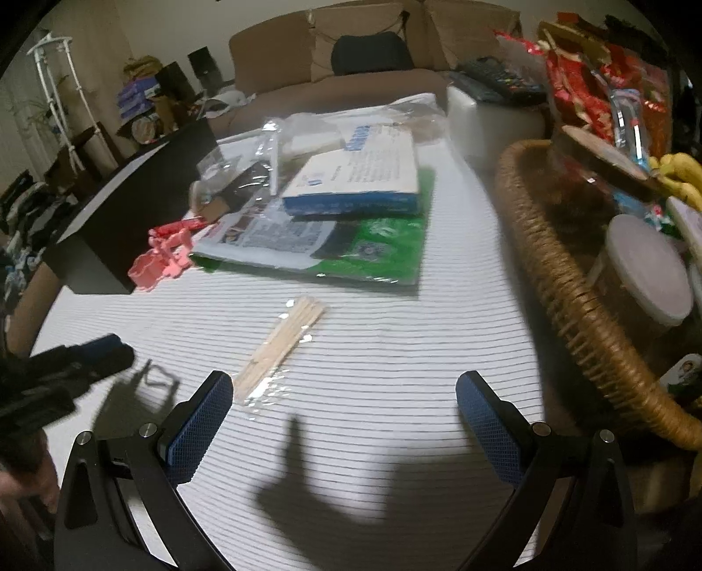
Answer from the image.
What's the depth of the brown sofa near (351, 84) in this frame? No need to be exact.
Answer:
The brown sofa near (351, 84) sits 0.86 meters from the camera.
How much distance separates the camera from the wicker basket near (553, 281)? No need to be exact.
Answer:
The estimated depth of the wicker basket near (553, 281) from the camera is 0.10 meters.
Answer this for the image: the blue box near (351, 176) closer to the camera than the spot at (375, 324)? (Y/N)
Answer:
N
